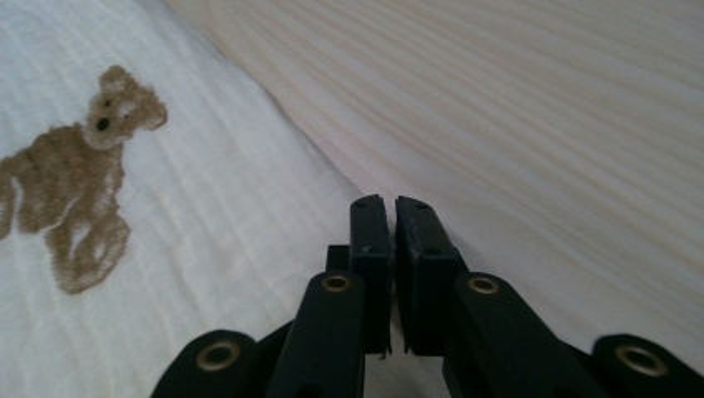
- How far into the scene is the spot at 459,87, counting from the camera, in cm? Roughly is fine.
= 14
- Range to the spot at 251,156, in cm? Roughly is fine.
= 13
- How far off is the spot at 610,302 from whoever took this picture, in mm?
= 103
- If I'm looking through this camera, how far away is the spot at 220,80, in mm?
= 150
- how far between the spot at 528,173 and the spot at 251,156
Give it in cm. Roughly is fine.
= 10
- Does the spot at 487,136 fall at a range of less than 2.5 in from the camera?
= No.
